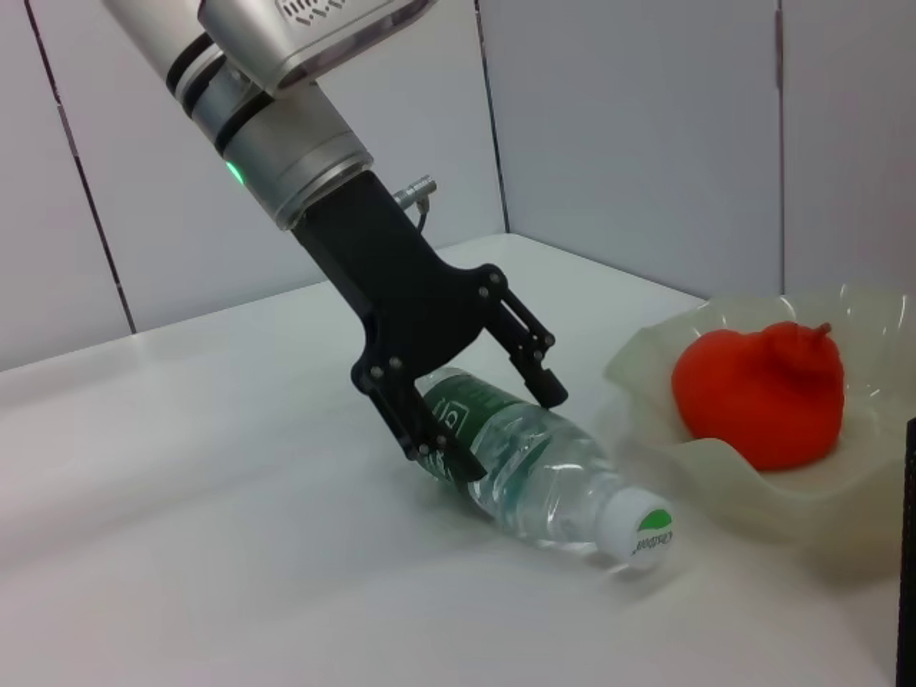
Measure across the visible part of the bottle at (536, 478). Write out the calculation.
Real span ≈ 6.1 cm
Opposite edges: (510, 532), (566, 420)
Span in pixels = √((566 − 510)² + (532 − 420)²) = 125 px
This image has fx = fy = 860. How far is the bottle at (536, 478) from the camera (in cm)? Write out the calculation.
Depth = focal length × real span ÷ span in pixels = 860 × 6.1 ÷ 125 = 42.0 cm
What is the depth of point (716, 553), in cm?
40.1
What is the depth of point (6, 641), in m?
0.417
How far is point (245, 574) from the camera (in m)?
0.439
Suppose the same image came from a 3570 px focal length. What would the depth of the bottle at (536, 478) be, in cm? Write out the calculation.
Depth = focal length × real span ÷ span in pixels = 3570 × 6.1 ÷ 125 = 174.2 cm
